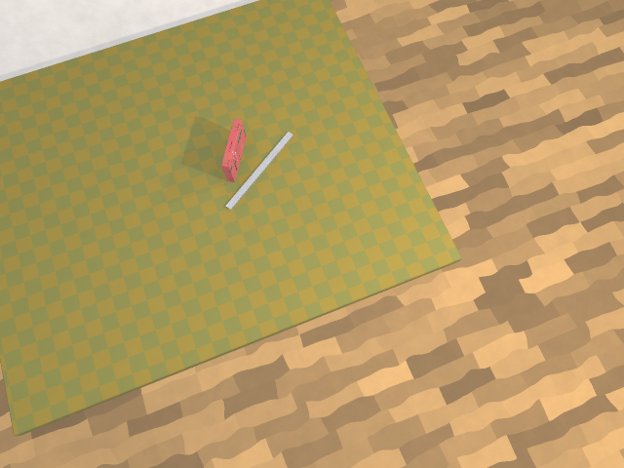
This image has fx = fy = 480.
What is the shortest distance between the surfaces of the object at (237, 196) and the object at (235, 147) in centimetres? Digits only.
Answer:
2.1
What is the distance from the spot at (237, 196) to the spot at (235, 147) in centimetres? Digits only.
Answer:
10.7
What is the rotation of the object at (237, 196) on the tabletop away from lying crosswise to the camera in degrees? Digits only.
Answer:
54
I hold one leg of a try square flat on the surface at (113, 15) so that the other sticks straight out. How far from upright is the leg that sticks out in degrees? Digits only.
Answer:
90
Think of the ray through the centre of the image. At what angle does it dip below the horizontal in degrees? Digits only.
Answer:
71
